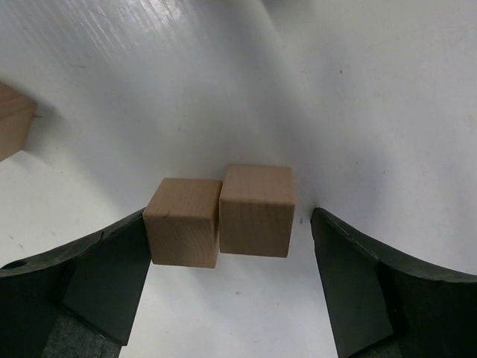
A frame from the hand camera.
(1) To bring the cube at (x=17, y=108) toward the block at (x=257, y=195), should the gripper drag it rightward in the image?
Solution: yes
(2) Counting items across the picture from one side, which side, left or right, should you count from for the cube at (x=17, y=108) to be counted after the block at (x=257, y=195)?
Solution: right
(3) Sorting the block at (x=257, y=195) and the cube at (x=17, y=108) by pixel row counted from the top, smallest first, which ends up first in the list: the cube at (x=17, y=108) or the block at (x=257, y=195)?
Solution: the cube
